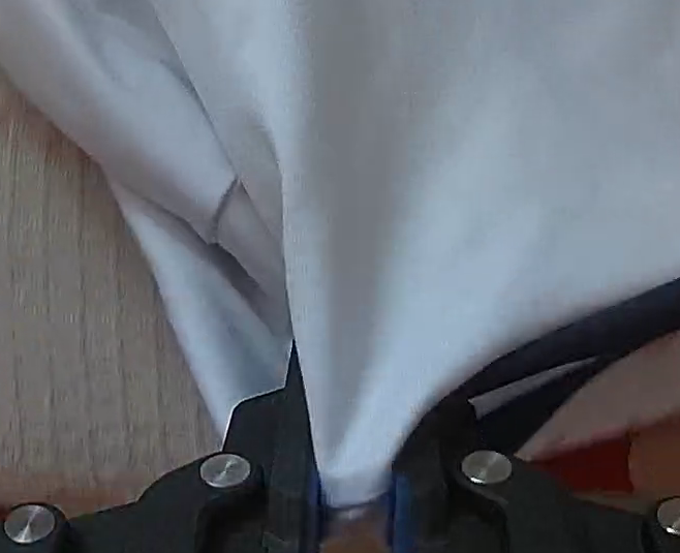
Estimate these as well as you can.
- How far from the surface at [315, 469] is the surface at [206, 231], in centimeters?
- around 7.3 cm
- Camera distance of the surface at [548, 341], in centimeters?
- around 10.6 cm
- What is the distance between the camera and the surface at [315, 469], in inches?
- around 3.4 in
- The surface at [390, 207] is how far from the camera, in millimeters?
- around 118 mm
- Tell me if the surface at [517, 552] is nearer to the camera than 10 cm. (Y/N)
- Y
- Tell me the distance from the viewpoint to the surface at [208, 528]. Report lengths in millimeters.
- around 72 mm
